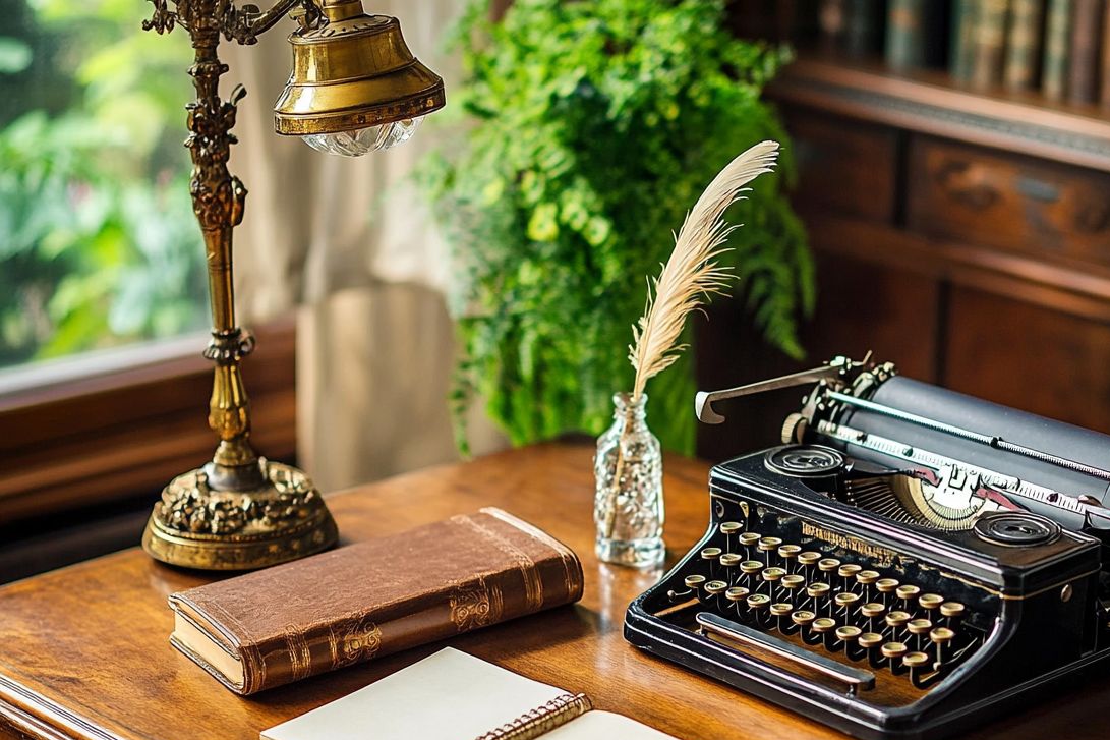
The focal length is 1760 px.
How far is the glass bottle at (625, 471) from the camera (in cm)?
201.8
